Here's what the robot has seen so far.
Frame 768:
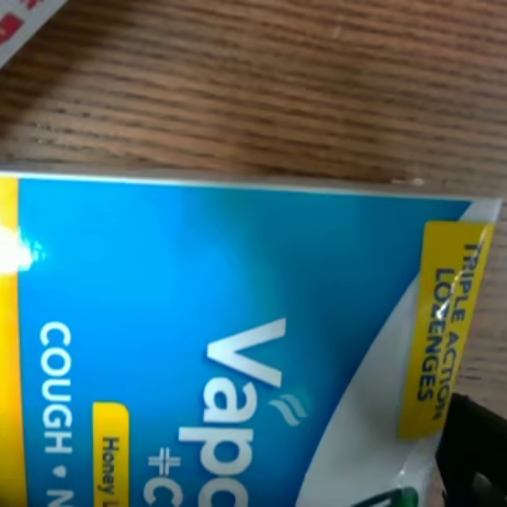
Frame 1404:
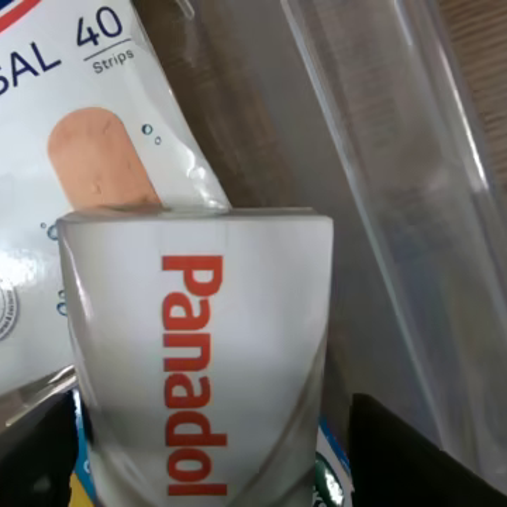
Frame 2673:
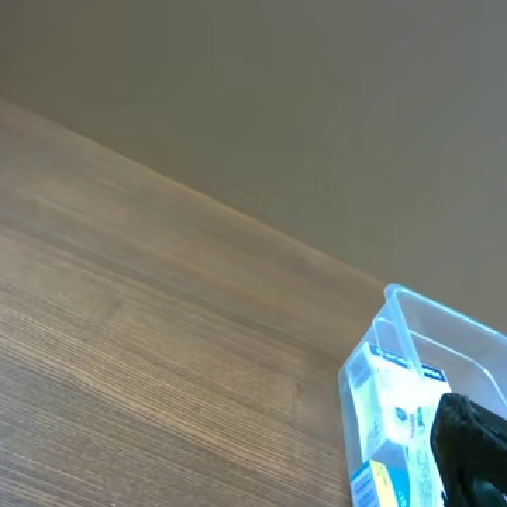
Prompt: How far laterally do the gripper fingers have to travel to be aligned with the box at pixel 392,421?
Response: 4.6 inches right to line up with the box at pixel 392,421.

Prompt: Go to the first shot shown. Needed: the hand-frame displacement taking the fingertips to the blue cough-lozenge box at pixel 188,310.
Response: Move the gripper 0.1 inches left, 1.5 inches up and 0.6 inches back.

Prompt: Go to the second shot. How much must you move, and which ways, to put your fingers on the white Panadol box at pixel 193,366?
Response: Roughly 0.1 inches left, 0.8 inches up and 0.3 inches back.

